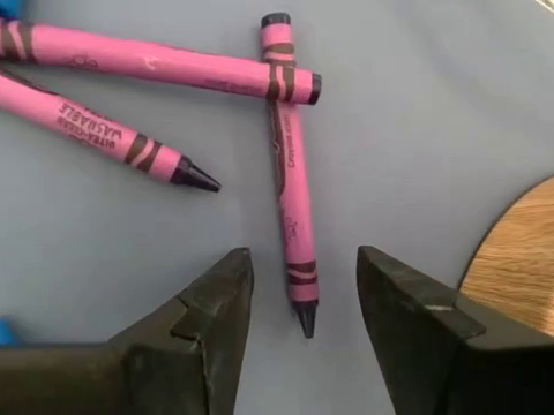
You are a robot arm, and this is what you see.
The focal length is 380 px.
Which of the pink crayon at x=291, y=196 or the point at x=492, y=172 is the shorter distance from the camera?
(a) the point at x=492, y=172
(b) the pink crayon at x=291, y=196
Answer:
(b) the pink crayon at x=291, y=196
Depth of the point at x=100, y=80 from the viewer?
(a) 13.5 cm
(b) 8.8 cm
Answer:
(b) 8.8 cm
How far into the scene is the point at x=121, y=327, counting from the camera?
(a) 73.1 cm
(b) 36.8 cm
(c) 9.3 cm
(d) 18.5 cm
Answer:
(c) 9.3 cm
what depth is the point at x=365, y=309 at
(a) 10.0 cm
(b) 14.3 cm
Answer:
(a) 10.0 cm
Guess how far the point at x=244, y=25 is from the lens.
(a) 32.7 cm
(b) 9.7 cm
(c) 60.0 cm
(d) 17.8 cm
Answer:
(b) 9.7 cm
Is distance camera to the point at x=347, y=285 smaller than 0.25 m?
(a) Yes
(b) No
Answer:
(a) Yes
